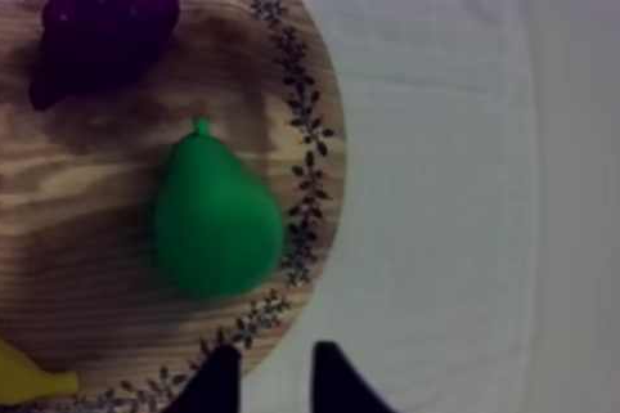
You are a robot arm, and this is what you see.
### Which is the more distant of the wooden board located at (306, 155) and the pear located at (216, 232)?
the wooden board

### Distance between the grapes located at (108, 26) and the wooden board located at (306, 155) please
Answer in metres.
They're about 0.131 metres apart.

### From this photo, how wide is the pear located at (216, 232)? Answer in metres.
The pear located at (216, 232): about 0.069 metres.

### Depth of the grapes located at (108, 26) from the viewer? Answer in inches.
7.7 inches.

